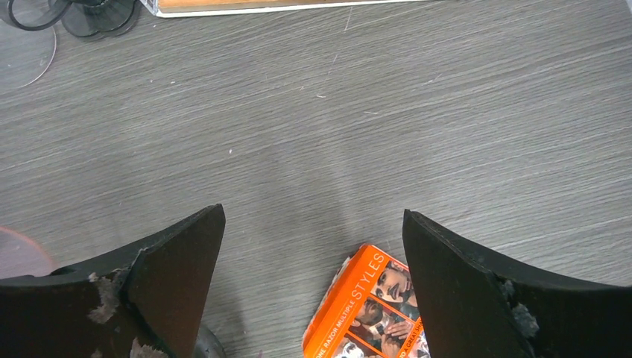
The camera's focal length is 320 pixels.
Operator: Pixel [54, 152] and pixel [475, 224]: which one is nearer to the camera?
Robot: Pixel [475, 224]
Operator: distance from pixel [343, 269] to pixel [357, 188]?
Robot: 6.9 centimetres
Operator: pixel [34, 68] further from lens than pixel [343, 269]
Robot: Yes
